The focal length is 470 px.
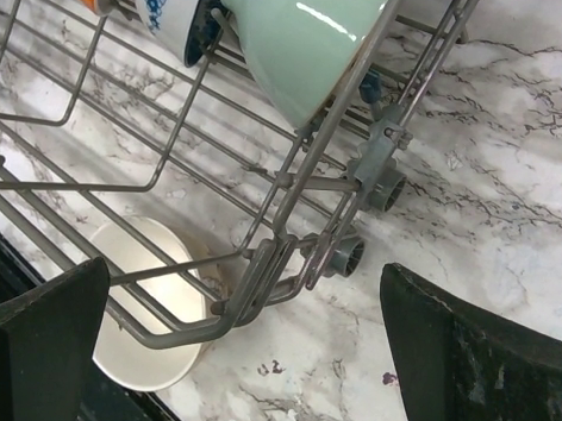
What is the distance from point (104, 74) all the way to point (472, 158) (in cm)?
30.4

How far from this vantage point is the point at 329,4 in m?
0.18

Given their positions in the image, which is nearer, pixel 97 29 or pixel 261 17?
pixel 261 17

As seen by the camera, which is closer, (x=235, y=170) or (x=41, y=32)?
(x=235, y=170)

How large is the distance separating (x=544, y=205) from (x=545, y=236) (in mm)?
17

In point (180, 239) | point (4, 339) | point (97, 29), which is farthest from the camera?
point (97, 29)

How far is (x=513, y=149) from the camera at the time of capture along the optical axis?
0.882ft

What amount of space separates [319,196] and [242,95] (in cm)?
9.6

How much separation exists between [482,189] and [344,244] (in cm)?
8.6

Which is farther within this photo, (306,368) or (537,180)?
(306,368)

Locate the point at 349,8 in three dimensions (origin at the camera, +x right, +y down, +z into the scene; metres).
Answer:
(0.025, -0.075, 0.174)

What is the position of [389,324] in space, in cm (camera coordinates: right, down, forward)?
(3.2, 3.4, 14.0)

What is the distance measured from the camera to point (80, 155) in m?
0.41

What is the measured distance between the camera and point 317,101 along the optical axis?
194 mm

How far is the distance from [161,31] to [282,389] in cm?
24.7

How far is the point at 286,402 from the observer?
32.9 cm

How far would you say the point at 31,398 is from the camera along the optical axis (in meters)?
0.10

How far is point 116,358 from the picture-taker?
0.33 meters

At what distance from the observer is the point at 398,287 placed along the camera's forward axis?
0.13 metres

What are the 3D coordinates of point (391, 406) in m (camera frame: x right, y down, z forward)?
(0.070, 0.125, 0.298)

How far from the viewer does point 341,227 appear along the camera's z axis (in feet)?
0.77

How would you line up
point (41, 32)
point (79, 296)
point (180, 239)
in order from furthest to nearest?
1. point (41, 32)
2. point (180, 239)
3. point (79, 296)

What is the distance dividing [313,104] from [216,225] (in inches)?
7.04
